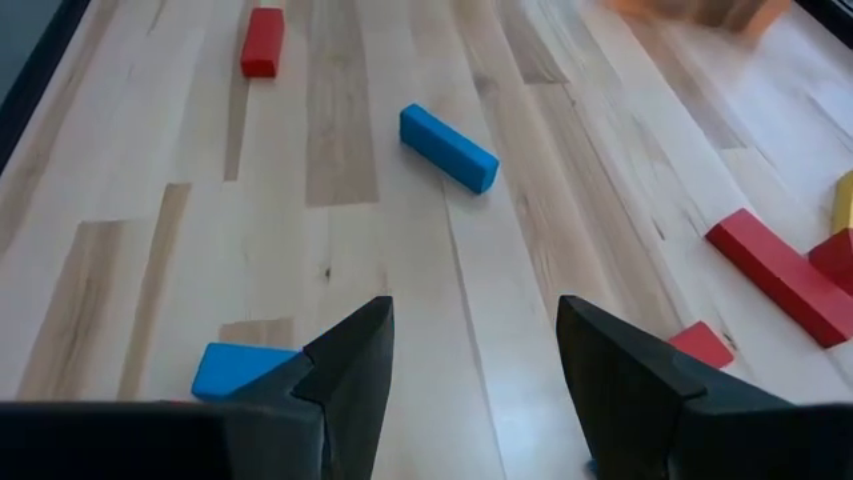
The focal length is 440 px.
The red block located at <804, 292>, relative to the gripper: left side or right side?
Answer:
Right
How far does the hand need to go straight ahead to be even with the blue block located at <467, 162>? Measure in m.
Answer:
0.184 m
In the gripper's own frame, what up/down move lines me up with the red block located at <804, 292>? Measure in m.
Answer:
Down 0.059 m
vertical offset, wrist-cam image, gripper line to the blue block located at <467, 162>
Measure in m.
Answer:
Up 0.007 m
